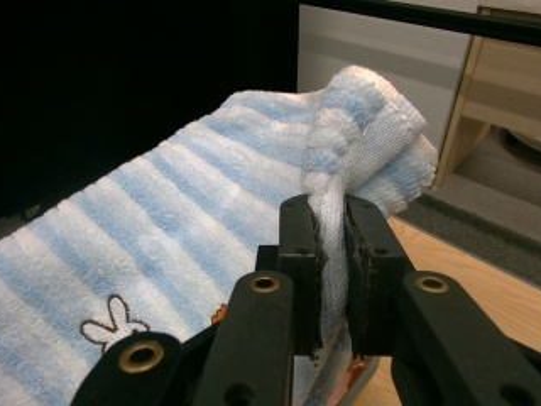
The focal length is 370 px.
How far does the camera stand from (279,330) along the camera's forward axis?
60 mm

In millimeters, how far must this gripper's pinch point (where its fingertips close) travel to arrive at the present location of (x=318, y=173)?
18

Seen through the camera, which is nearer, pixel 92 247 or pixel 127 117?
pixel 92 247

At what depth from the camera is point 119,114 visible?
4.660ft

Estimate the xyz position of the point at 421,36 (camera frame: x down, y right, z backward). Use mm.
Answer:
(-558, 507, -1195)

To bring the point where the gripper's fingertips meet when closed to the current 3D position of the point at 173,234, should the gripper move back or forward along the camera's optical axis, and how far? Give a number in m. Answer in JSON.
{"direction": "forward", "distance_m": 0.048}

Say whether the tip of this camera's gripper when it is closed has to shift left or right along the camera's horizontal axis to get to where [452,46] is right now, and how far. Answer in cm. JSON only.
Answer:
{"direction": "right", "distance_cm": 57.1}

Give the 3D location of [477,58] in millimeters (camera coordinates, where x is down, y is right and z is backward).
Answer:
(-465, 666, -1134)

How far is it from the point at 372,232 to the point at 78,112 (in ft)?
4.741

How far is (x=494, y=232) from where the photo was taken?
1.254m

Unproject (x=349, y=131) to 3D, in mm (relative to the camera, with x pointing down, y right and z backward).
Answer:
(-22, 24, -112)

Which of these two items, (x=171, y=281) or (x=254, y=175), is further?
(x=254, y=175)

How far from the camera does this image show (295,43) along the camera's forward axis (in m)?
1.271

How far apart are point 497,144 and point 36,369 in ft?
6.328

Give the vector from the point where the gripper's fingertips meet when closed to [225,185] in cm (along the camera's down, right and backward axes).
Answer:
(-1.7, -3.6, -5.9)

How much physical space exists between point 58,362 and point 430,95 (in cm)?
138.2

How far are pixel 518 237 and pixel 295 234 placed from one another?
55.58 inches

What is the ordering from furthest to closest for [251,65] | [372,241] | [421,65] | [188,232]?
1. [251,65]
2. [421,65]
3. [188,232]
4. [372,241]

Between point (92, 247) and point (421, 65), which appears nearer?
point (92, 247)

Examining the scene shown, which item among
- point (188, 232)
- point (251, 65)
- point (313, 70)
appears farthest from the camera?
point (313, 70)

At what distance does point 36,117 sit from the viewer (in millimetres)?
1230

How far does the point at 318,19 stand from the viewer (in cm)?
143.6

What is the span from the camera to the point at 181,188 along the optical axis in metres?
0.171

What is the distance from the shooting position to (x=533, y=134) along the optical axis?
1122mm

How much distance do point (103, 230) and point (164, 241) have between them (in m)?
0.024

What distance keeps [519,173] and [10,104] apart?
1862mm

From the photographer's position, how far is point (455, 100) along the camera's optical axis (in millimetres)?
1230
